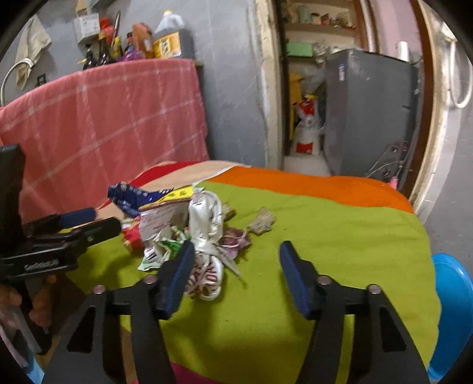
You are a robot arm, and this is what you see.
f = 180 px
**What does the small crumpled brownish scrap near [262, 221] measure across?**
2.1 cm

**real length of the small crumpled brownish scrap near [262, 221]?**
3.0 cm

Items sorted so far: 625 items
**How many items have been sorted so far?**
So far, 625 items have been sorted.

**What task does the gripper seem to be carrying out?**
Picking items from a pile

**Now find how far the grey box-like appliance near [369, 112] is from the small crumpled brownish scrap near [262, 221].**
96.7 cm

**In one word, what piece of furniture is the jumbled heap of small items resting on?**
Table

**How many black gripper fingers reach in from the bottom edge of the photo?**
There are two black gripper fingers.

